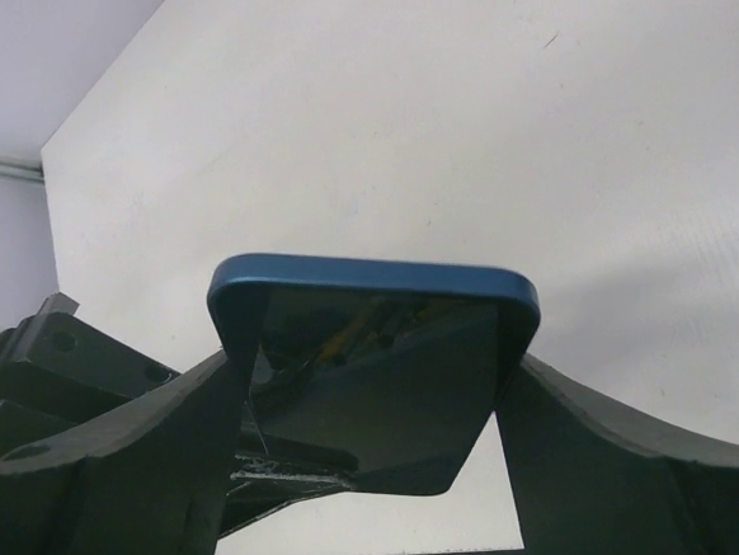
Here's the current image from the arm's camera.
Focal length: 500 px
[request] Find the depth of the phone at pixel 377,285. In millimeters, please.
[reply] The distance between the lens and the phone at pixel 377,285 is 103 mm.
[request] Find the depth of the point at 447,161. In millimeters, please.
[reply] The distance between the lens and the point at 447,161 is 405 mm.
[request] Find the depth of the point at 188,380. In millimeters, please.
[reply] The distance between the lens and the point at 188,380 is 111 mm.
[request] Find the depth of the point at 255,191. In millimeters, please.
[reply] The distance between the lens and the point at 255,191 is 541 mm.
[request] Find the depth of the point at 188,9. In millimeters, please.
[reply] The distance between the lens and the point at 188,9 is 624 mm.
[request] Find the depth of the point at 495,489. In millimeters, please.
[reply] The distance between the lens and the point at 495,489 is 370 mm.
